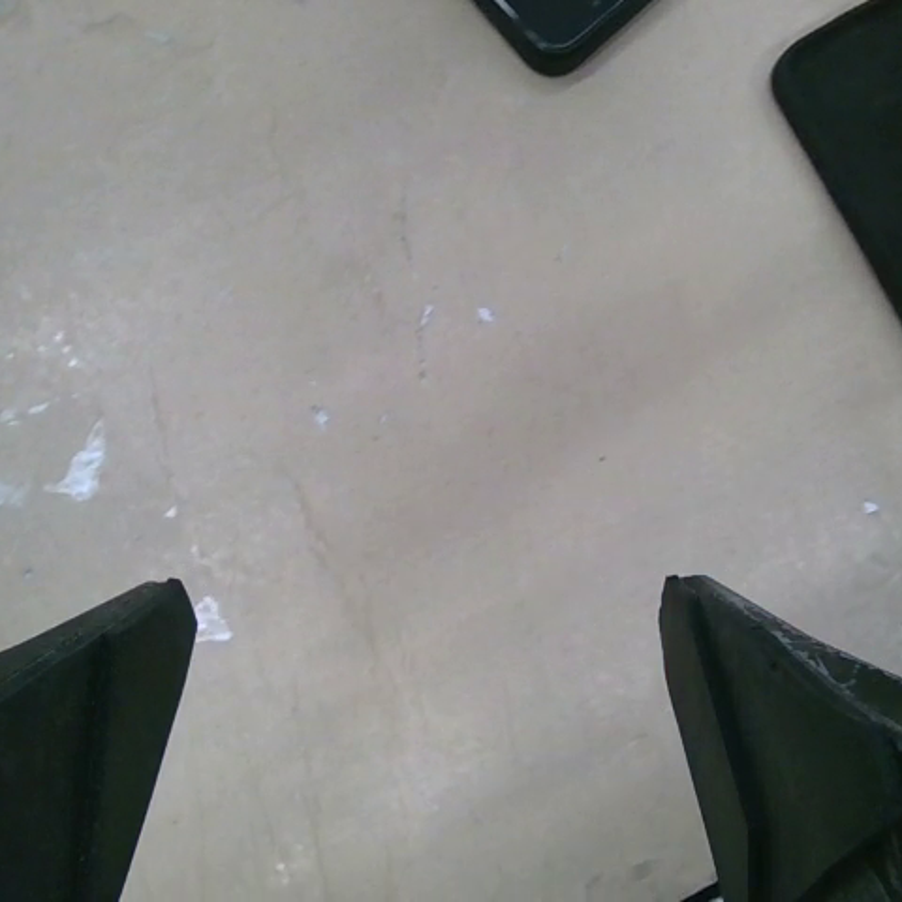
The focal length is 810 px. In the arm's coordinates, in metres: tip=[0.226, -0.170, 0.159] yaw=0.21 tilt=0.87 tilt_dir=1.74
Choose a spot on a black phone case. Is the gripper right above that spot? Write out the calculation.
Black phone case: pixel (870, 85)
Where the gripper would land: (426, 542)
Gap right in the picture ~ 0.169 m
Gap up in the picture ~ 0.176 m
Picture right, in the arm's axes = (cos(yaw), sin(yaw)) = (cos(0.21), sin(0.21)) = (0.978, 0.208)
Picture up, in the arm's axes = (-sin(yaw), cos(yaw)) = (-0.208, 0.978)
Move = gap right * picture right + gap up * picture up = 0.169 * (0.978, 0.208) + 0.176 * (-0.208, 0.978) = (0.129, 0.207) m
Target = tip + move = (0.226, -0.170) + (0.129, 0.207) = (0.355, 0.037) m
Length of the move = sqrt(0.129**2 + 0.207**2) = 0.244 m
Lined up (within 0.02 m)? 0.244 >= 0.02, so no
